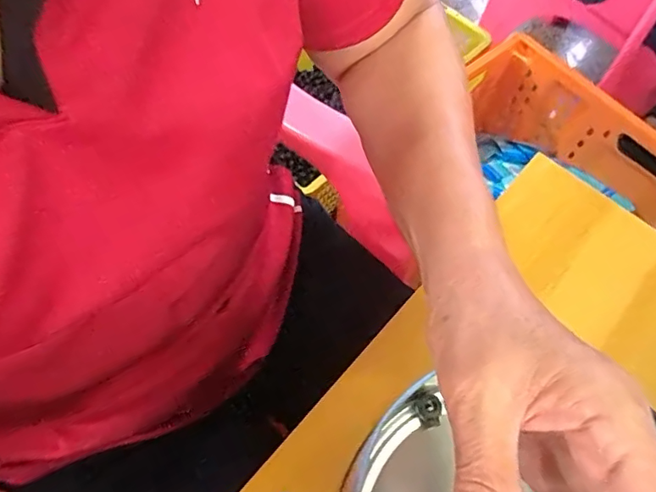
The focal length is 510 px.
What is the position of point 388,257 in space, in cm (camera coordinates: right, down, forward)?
(6.3, 1.2, 52.9)

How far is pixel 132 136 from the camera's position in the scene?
0.220 metres

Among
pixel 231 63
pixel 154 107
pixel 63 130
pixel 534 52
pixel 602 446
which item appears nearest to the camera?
pixel 602 446

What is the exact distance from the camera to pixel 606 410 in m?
0.169

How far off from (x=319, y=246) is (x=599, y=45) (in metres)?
1.030

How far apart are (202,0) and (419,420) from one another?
271 millimetres

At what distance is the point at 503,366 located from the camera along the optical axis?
18.5cm

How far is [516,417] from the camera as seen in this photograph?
18.0 centimetres

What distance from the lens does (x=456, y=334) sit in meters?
0.199

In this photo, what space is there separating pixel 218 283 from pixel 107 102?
178mm

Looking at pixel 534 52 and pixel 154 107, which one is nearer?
pixel 154 107

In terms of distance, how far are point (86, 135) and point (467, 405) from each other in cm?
18.0

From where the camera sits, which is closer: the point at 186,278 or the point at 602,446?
the point at 602,446

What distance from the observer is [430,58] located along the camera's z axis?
322 millimetres

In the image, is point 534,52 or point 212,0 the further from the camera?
point 534,52

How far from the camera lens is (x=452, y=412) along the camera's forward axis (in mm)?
185

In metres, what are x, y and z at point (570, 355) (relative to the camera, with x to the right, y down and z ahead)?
(0.086, 0.039, 0.183)

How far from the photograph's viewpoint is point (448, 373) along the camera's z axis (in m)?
0.192

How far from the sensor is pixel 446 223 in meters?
0.251

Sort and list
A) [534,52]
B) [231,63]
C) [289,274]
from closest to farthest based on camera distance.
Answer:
[231,63] < [289,274] < [534,52]

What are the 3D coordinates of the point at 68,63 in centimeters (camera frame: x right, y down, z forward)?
(-9.6, -6.8, 18.9)

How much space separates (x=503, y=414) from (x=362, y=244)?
0.364 meters

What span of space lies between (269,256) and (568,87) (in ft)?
2.109
